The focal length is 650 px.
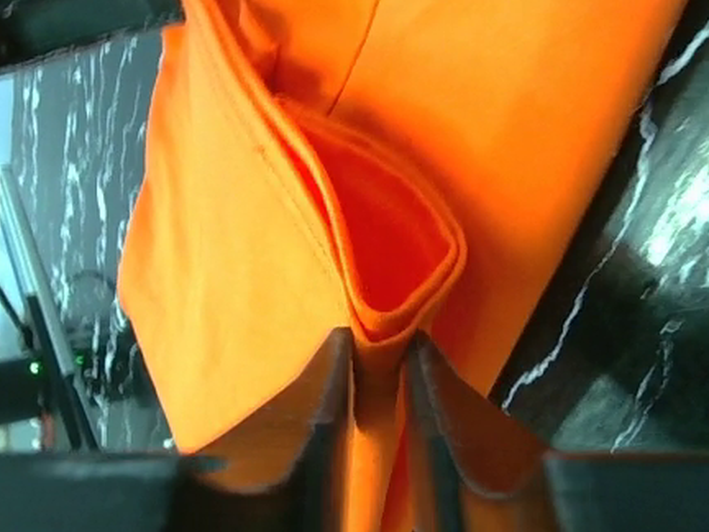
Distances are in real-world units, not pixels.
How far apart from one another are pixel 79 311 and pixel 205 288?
0.320m

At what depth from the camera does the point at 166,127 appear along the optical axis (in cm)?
29.7

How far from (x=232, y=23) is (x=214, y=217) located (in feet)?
0.237

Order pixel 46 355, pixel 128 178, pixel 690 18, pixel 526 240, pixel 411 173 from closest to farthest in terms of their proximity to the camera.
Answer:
pixel 690 18 → pixel 526 240 → pixel 411 173 → pixel 128 178 → pixel 46 355

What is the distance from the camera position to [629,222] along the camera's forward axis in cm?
13.4

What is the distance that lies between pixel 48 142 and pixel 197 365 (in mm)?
394

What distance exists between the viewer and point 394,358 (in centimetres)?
13.5

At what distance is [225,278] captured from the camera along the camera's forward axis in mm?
247

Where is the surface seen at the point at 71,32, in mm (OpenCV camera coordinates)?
(-118, -98, 271)

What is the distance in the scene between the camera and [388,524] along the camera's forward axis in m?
0.175

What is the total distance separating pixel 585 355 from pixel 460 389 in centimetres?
5.7

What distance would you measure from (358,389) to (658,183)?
76mm

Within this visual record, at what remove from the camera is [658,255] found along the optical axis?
0.424 ft

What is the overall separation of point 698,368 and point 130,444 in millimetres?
407

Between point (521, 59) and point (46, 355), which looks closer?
point (521, 59)

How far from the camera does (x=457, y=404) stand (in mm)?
95

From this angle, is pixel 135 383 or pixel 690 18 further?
pixel 135 383

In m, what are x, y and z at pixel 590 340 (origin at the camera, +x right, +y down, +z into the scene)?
(0.054, 0.017, 0.144)

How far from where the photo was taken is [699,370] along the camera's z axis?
12.4 cm

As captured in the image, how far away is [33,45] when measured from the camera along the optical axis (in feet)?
0.893

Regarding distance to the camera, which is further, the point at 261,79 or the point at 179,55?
the point at 179,55

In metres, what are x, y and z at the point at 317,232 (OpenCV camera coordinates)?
(-0.009, -0.009, 0.169)

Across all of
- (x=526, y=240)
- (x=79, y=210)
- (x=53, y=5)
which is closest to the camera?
(x=526, y=240)
